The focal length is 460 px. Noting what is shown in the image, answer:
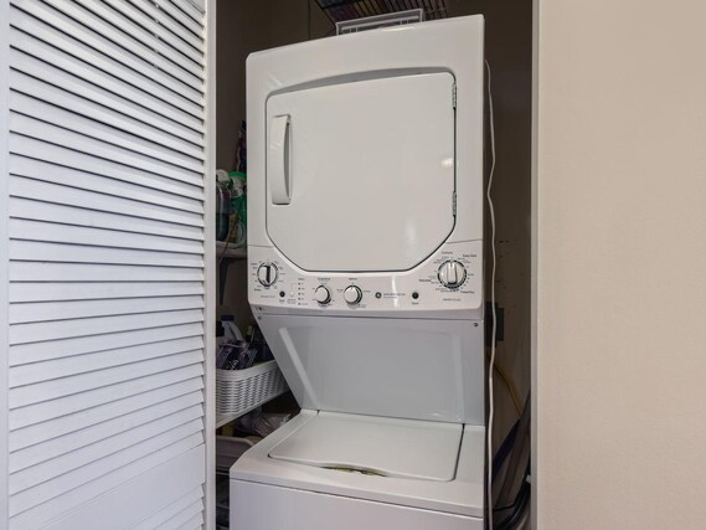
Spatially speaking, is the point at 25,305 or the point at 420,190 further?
the point at 420,190

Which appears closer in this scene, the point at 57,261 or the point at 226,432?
the point at 57,261

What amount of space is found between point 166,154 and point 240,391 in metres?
0.89

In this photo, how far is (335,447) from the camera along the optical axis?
1553 millimetres

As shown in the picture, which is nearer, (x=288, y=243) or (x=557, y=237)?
(x=557, y=237)

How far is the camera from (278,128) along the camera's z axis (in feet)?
5.23

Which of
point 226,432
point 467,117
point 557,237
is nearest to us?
point 557,237

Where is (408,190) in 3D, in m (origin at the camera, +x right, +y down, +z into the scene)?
(0.18, -0.23, 1.44)

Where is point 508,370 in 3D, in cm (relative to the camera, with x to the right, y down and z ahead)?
(69, 47, 205)

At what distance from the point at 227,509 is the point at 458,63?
1834 millimetres

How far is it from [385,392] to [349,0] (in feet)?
5.01

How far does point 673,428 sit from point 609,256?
30cm

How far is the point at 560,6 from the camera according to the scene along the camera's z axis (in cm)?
80

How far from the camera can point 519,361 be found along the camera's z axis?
2.04m

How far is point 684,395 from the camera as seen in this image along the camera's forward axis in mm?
740

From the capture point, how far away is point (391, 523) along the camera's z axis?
1270mm

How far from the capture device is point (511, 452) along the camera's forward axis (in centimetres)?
195

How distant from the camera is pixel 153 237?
1182 millimetres

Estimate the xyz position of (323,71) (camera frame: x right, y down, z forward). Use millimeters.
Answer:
(-99, -646, 1541)

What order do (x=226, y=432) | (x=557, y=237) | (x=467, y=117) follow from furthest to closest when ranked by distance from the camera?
(x=226, y=432)
(x=467, y=117)
(x=557, y=237)

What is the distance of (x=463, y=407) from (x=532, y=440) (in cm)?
86

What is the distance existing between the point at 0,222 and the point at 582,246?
3.31ft

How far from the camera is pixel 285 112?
1.61 meters
